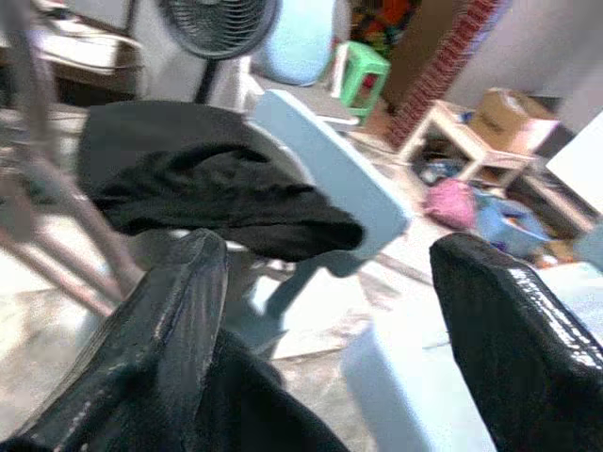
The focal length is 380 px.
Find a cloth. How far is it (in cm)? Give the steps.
Pixel: (222, 188)
Edge pixels: (113, 177), (351, 217)
Span in pixels = √((351 - 113)² + (217 - 177)²) = 241 px
True span ≈ 30.9 cm
Distance from the camera = focal length × true span / span in pixels = 380 × 30.9 / 241 = 48.7 cm
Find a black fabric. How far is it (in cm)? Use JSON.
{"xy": [530, 363], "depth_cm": 6.4}
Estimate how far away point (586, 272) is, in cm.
114.2
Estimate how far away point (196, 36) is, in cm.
83.0
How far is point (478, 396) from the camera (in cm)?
8.1
